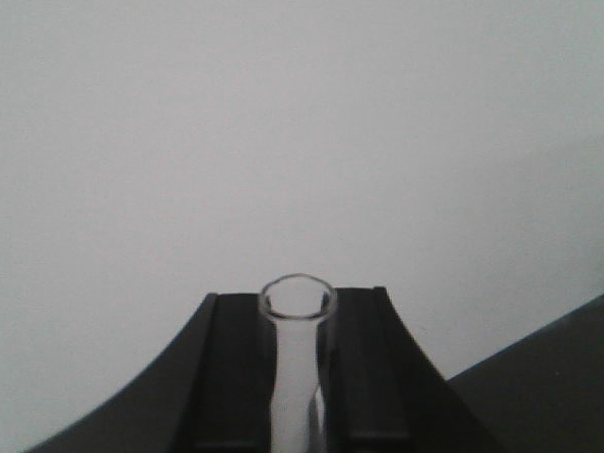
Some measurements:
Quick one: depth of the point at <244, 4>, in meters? It's about 0.672 m away.
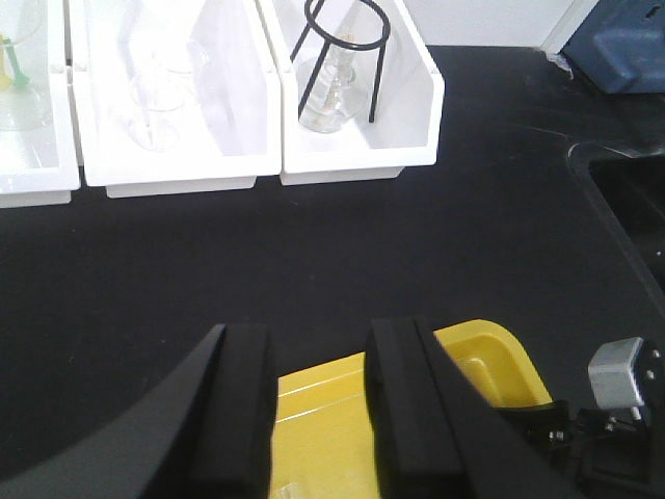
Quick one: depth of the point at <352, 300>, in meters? It's about 0.452 m away.
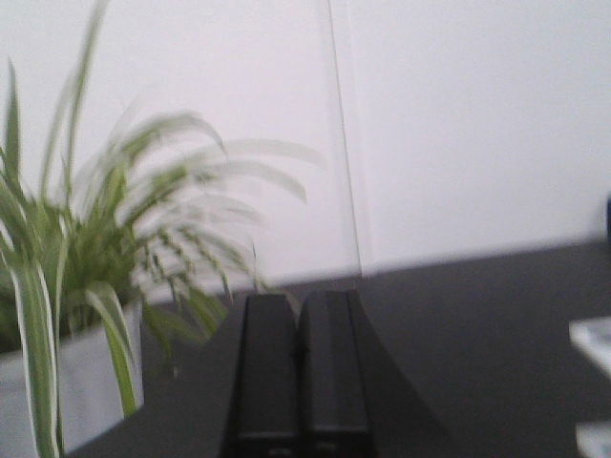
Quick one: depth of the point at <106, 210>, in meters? It's about 0.437 m away.
